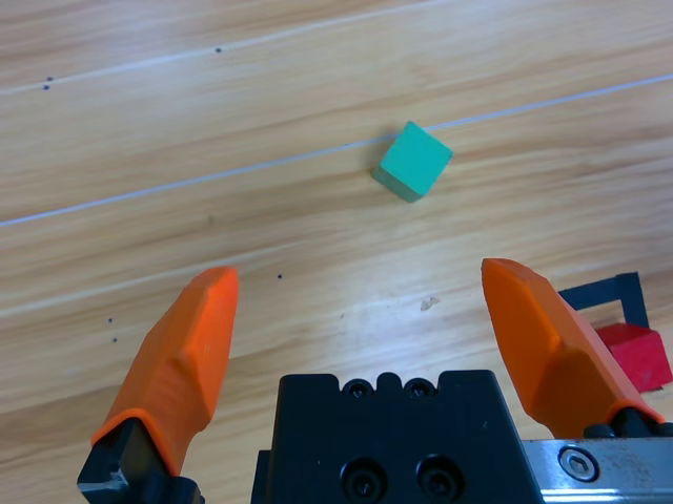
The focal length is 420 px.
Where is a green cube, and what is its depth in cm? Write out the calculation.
Pixel: (412, 165)
Edge pixels: (390, 148), (436, 180)
Apparent size = √((436 − 390)² + (180 − 148)²) = 56 px
True size ≈ 4.0 cm
Distance = focal length × true size / apparent size = 420 × 4.0 / 56 = 30.0 cm
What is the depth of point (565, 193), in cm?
34.1
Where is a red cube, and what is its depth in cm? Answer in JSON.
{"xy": [636, 347], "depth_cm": 30.6}
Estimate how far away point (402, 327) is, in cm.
33.5
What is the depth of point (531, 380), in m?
0.105
